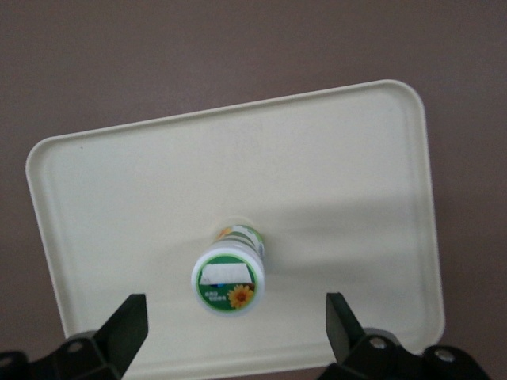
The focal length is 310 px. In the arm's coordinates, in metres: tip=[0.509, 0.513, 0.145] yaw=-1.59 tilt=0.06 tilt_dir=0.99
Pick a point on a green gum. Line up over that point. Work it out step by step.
Green gum: at (230, 277)
Going straight down, the gripper lands at: (249, 254)
Offset right in the picture ≈ -0.015 m
Offset up in the picture ≈ -0.016 m
Picture right, in the arm's axes = (cos(yaw), sin(yaw)) = (cos(-1.59), sin(-1.59)) = (-0.019, -1.000)
Picture up, in the arm's axes = (-sin(yaw), cos(yaw)) = (1.000, -0.019)
Move = offset right × picture right + offset up × picture up = -0.015 × (-0.019, -1.000) + (-0.016) × (1.000, -0.019) = (-0.016, 0.015) m
Goal = tip + move = (0.509, 0.513) + (-0.016, 0.015) = (0.493, 0.528) m
Length of the move = √((-0.016)² + 0.015²) = 0.022 m
Lined up to begin with (within 0.02 m)? 0.022 ≥ 0.02, so no
